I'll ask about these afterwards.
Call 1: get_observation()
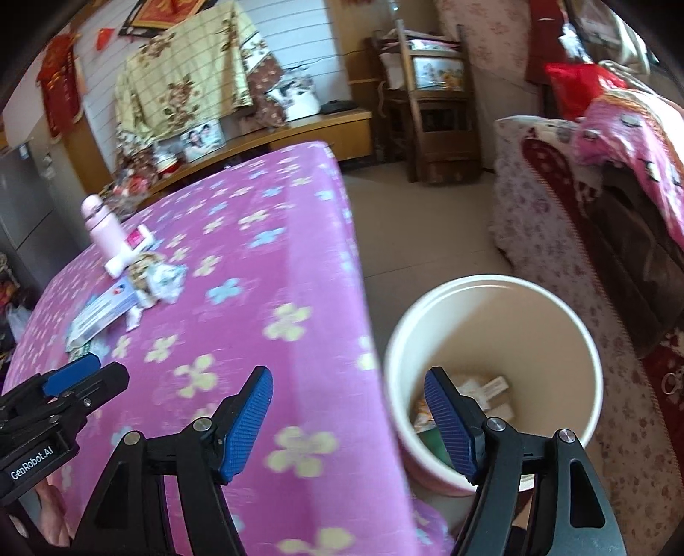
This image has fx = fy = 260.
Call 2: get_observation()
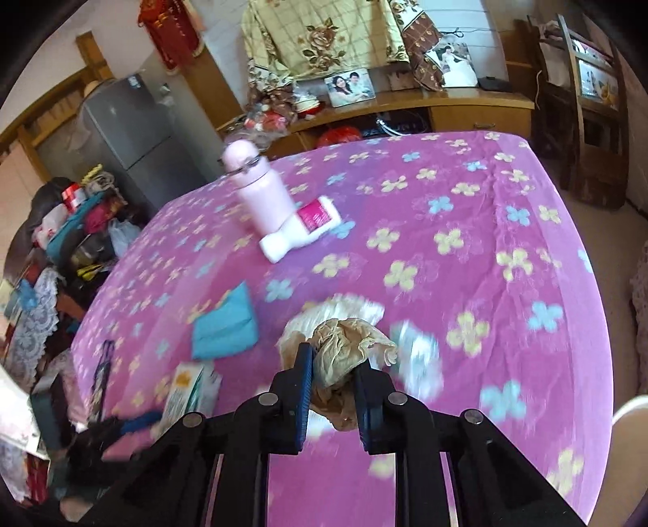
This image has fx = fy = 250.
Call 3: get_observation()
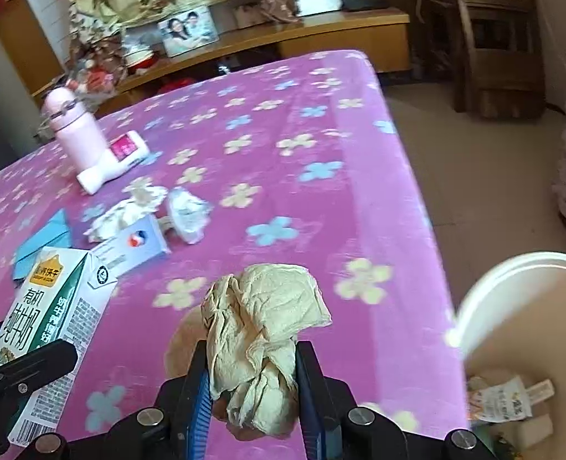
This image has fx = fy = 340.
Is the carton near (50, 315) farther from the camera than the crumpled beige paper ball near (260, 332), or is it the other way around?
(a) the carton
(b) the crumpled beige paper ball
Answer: (a) the carton
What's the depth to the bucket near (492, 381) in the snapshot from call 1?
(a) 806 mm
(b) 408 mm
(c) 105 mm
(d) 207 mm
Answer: (b) 408 mm
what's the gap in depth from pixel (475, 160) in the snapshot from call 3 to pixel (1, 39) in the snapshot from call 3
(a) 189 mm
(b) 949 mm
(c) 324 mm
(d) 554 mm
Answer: (c) 324 mm
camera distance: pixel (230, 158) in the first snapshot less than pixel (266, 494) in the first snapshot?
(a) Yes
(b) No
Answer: (b) No
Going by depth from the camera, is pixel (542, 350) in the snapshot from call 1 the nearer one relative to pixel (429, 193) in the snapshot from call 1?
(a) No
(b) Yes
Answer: (b) Yes
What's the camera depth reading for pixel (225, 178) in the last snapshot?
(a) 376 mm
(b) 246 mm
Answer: (a) 376 mm
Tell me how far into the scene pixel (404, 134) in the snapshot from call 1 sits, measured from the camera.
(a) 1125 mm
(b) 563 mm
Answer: (a) 1125 mm
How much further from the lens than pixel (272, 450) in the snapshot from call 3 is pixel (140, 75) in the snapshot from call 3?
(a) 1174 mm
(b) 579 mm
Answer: (a) 1174 mm
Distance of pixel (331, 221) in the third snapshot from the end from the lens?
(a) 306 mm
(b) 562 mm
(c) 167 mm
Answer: (a) 306 mm
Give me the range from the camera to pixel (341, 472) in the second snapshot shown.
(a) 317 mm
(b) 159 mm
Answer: (b) 159 mm
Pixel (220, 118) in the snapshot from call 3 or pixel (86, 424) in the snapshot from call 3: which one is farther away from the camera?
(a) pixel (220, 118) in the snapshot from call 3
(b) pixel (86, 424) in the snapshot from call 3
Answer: (a) pixel (220, 118) in the snapshot from call 3
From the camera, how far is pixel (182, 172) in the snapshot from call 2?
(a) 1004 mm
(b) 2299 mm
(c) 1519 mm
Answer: (c) 1519 mm
